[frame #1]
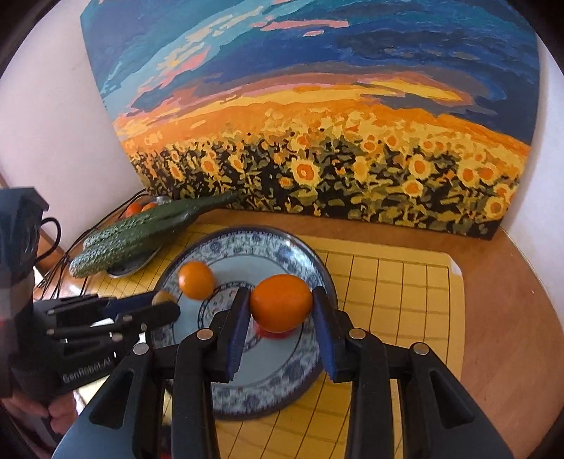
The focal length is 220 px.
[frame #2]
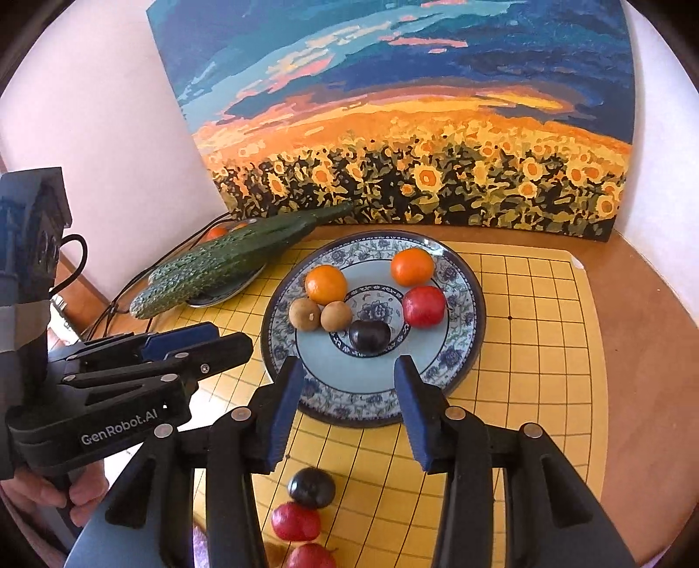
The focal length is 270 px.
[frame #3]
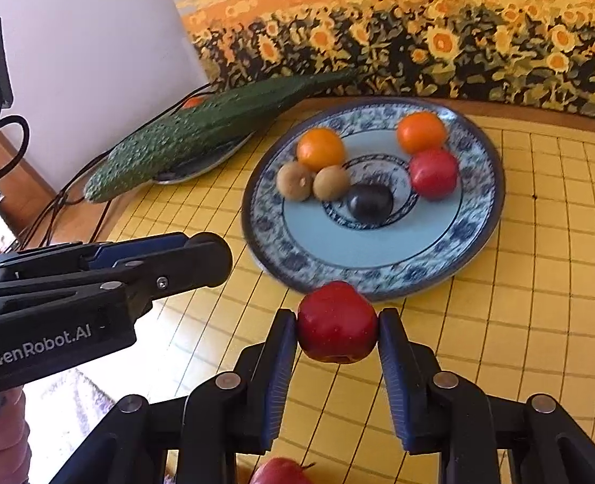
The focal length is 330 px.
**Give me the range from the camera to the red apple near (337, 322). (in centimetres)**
10.9 centimeters.

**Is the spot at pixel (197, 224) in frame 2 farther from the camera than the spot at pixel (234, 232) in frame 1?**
Yes.

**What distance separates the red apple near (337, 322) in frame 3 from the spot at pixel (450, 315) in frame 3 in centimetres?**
8.3 centimeters.

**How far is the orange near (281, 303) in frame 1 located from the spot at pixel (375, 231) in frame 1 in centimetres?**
14.4 centimeters.

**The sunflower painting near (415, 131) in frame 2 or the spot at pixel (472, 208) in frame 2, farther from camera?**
The spot at pixel (472, 208) in frame 2.

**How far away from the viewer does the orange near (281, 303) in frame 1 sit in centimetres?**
10.2 centimeters.

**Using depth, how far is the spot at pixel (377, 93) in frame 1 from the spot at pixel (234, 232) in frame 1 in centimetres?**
17.9 centimeters.

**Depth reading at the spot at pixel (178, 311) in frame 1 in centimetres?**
15.1 centimeters.

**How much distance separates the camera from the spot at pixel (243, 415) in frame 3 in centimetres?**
7.1 centimeters.

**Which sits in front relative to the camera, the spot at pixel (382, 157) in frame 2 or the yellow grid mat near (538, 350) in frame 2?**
The yellow grid mat near (538, 350) in frame 2.

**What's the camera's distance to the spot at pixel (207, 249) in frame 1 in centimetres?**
21.5 centimeters.

